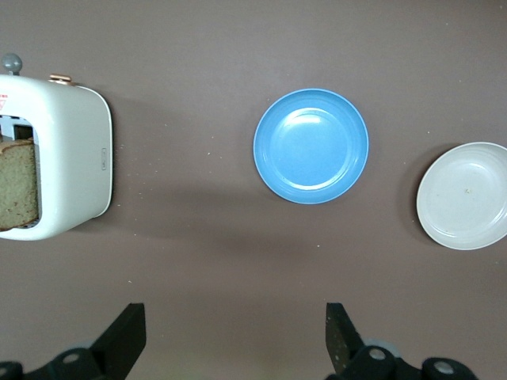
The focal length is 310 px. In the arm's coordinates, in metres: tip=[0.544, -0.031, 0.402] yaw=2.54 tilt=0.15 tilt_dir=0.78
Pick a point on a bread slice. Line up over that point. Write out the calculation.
Bread slice: at (18, 174)
Going straight down, the gripper lands at: (256, 174)
Gap right in the image ≈ -0.305 m
Gap up in the image ≈ 0.037 m
Image right, in the arm's axes = (cos(yaw), sin(yaw)) = (cos(2.54), sin(2.54)) = (-0.824, 0.566)
Image up, in the arm's axes = (-sin(yaw), cos(yaw)) = (-0.566, -0.824)
Move = gap right × image right + gap up × image up = -0.305 × (-0.824, 0.566) + 0.037 × (-0.566, -0.824) = (0.230, -0.203) m
New position = tip + move = (0.544, -0.031) + (0.230, -0.203) = (0.774, -0.234) m
Length of the move = √(0.230² + (-0.203)²) = 0.307 m
Lined up before the move (within 0.02 m)? 0.307 ≥ 0.02, so no
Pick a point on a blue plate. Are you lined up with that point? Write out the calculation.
Blue plate: at (310, 142)
Going straight down, the gripper lands at: (256, 174)
Gap right in the image ≈ 0.097 m
Gap up in the image ≈ 0.058 m
Image right, in the arm's axes = (cos(yaw), sin(yaw)) = (cos(2.54), sin(2.54)) = (-0.824, 0.566)
Image up, in the arm's axes = (-sin(yaw), cos(yaw)) = (-0.566, -0.824)
Move = gap right × image right + gap up × image up = 0.097 × (-0.824, 0.566) + 0.058 × (-0.566, -0.824) = (-0.113, 0.007) m
New position = tip + move = (0.544, -0.031) + (-0.113, 0.007) = (0.431, -0.024) m
Length of the move = √((-0.113)² + 0.007²) = 0.113 m
Lined up (within 0.02 m)? 0.113 ≥ 0.02, so no
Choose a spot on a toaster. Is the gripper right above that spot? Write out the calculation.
Toaster: at (66, 116)
Going straight down, the gripper lands at: (256, 174)
Gap right in the image ≈ -0.253 m
Gap up in the image ≈ 0.109 m
Image right, in the arm's axes = (cos(yaw), sin(yaw)) = (cos(2.54), sin(2.54)) = (-0.824, 0.566)
Image up, in the arm's axes = (-sin(yaw), cos(yaw)) = (-0.566, -0.824)
Move = gap right × image right + gap up × image up = -0.253 × (-0.824, 0.566) + 0.109 × (-0.566, -0.824) = (0.147, -0.233) m
New position = tip + move = (0.544, -0.031) + (0.147, -0.233) = (0.691, -0.264) m
Length of the move = √(0.147² + (-0.233)²) = 0.275 m
Lined up (within 0.02 m)? 0.275 ≥ 0.02, so no
